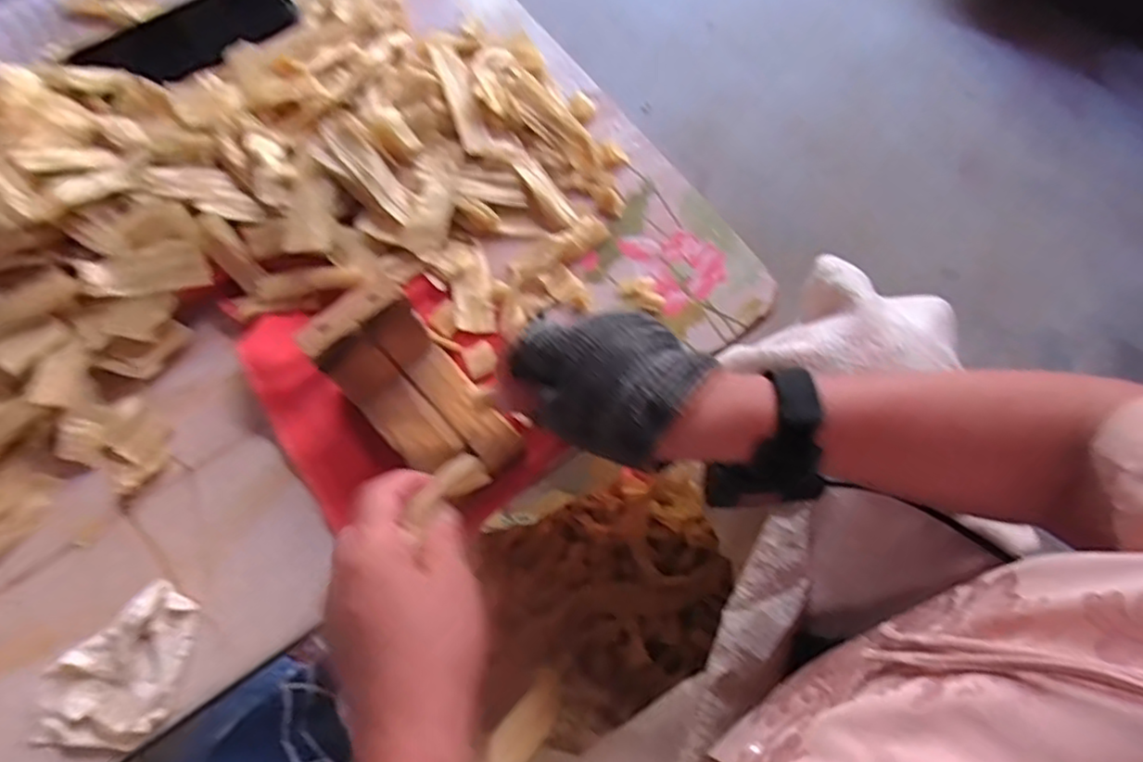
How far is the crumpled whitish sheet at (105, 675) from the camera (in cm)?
36.2
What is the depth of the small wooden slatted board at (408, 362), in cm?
38.2
